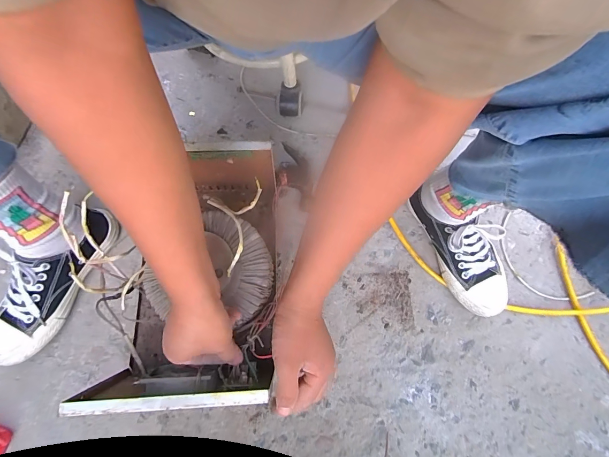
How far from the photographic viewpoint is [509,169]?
28.7 centimetres

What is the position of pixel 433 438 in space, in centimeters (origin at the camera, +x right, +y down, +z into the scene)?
(18.9, 30.9, 47.5)

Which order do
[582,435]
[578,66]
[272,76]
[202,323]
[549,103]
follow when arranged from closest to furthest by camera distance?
[578,66] < [549,103] < [202,323] < [582,435] < [272,76]

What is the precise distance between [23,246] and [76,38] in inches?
14.39

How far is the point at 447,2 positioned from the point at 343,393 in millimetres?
498

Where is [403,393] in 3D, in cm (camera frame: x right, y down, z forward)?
(15.3, 25.3, 49.7)

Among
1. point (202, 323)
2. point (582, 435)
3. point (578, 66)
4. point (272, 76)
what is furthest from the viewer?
point (272, 76)

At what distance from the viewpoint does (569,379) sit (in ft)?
1.646

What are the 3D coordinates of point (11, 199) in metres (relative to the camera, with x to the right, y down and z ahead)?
(-0.356, -0.035, 0.392)

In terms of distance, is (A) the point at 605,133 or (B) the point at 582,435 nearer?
(A) the point at 605,133

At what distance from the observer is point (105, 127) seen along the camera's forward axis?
211 mm

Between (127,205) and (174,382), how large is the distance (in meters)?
0.225

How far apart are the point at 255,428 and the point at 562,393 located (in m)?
0.469

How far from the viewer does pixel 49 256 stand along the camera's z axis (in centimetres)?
45.4

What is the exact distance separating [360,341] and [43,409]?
0.481m

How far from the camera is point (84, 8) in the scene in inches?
7.25

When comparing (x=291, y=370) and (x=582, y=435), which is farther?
(x=582, y=435)

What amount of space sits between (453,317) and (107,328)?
0.555 meters

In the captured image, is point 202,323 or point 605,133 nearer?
point 605,133

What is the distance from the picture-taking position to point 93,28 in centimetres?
19.1

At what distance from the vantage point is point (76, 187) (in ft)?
1.941

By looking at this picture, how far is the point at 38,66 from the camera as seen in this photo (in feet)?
0.595

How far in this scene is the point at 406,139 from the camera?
23.5 centimetres
